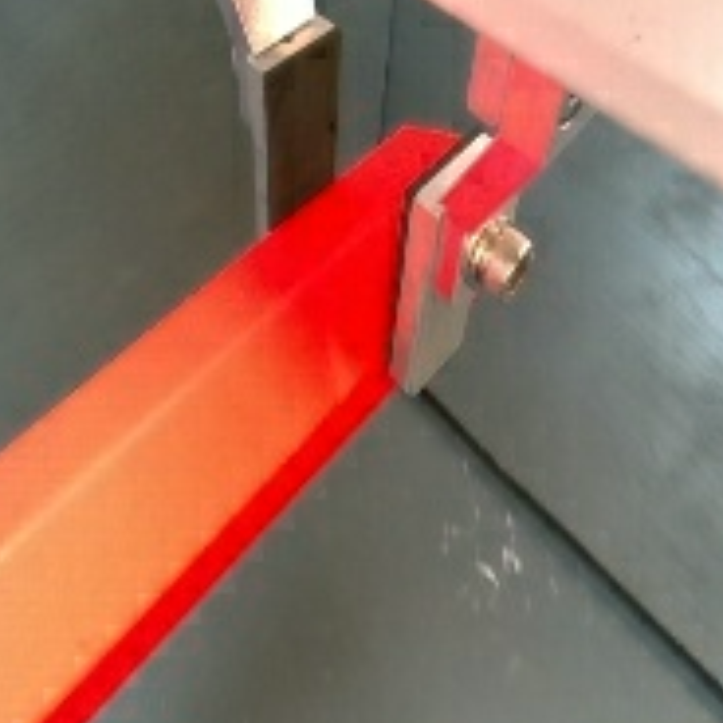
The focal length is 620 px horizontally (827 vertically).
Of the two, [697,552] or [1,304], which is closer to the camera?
[1,304]

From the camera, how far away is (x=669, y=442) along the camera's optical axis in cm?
31.7

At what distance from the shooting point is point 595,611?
0.325 meters

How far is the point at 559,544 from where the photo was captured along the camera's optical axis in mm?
342

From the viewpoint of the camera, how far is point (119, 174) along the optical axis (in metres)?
0.295

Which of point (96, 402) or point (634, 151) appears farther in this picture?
point (634, 151)

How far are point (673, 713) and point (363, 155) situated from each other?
0.924 ft

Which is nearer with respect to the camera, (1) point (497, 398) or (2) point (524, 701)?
(2) point (524, 701)

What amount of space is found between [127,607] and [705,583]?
0.958ft

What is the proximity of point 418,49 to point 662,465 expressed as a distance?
0.225 meters

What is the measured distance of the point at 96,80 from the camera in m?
0.288

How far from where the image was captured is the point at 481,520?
343 millimetres

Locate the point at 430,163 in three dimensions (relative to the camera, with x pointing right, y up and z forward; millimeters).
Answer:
(16, 35, 149)

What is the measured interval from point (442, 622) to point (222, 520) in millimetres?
216

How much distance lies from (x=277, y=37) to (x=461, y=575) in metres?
0.249

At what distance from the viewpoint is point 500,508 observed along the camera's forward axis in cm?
34.9

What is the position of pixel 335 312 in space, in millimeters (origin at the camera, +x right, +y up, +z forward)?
(-6, 8, 133)

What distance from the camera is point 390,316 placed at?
5.77 inches

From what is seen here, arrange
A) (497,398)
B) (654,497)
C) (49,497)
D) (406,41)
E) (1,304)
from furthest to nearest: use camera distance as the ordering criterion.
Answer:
(406,41) > (497,398) > (654,497) > (1,304) > (49,497)

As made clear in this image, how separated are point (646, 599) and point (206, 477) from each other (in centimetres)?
27.4

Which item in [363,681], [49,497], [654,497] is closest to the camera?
[49,497]

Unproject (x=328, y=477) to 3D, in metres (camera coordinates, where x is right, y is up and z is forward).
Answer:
(-0.019, -0.049, 0.346)

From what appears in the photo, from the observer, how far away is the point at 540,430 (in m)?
0.342
